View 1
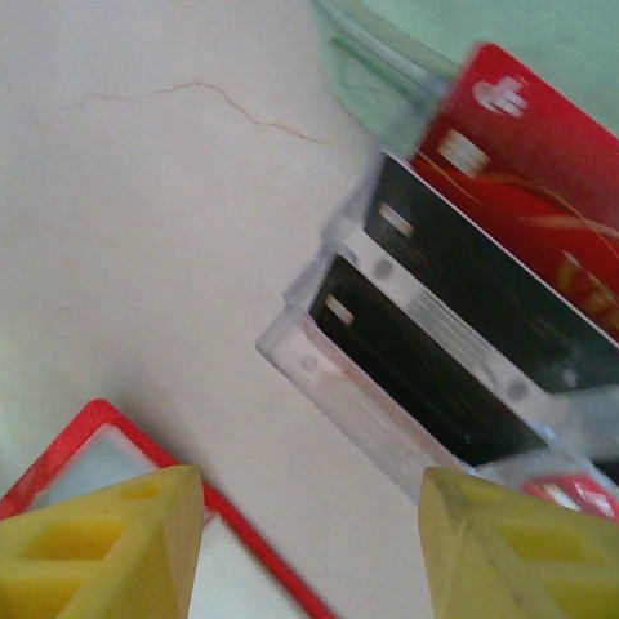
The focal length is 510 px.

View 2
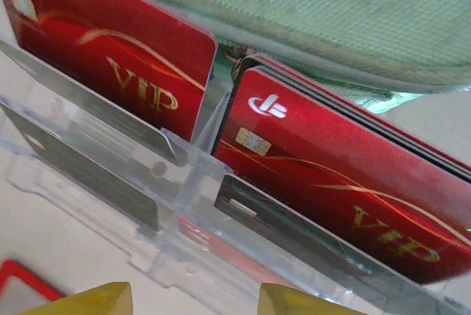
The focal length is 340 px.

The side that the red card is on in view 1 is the right.
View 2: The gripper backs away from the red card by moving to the right.
